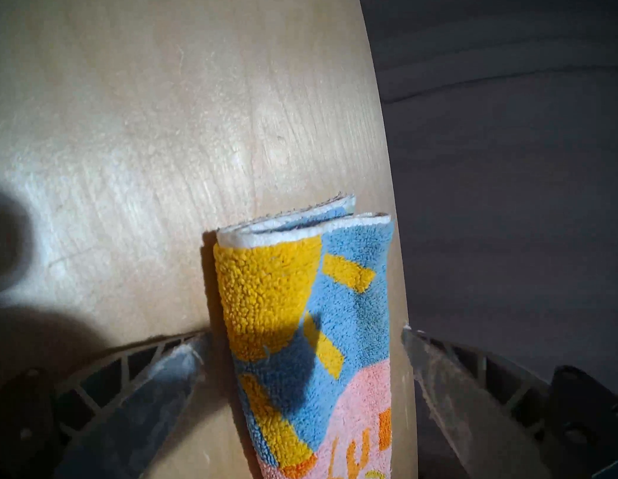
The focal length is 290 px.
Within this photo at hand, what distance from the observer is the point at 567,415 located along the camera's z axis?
4.3 centimetres

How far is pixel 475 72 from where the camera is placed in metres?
0.643

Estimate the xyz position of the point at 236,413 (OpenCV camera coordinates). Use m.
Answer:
(-0.035, 0.083, 0.127)

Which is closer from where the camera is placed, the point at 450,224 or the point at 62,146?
the point at 62,146

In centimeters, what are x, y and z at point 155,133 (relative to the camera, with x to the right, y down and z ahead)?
(-5.6, -3.9, 10.1)

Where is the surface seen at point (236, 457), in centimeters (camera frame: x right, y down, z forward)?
(-3.6, 10.6, 12.5)

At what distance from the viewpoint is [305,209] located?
0.580 ft

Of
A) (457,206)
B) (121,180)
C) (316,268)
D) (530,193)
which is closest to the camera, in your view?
(121,180)

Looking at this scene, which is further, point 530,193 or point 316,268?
point 530,193

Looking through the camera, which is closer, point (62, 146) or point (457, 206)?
point (62, 146)

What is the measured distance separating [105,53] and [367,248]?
5.97 inches

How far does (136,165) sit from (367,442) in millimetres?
235

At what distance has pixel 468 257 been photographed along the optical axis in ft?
2.671

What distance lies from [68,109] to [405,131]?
831 millimetres

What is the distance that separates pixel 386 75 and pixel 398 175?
27.3 centimetres

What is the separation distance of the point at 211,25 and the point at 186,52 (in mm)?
23

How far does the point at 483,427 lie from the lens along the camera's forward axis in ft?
0.196

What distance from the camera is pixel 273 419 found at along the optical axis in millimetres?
115

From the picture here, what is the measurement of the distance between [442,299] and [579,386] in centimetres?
93.7

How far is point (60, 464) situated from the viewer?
39 mm

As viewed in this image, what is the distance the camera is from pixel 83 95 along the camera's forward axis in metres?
0.079

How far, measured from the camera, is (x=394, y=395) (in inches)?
12.98

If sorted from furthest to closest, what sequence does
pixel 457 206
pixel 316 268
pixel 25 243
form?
pixel 457 206
pixel 316 268
pixel 25 243
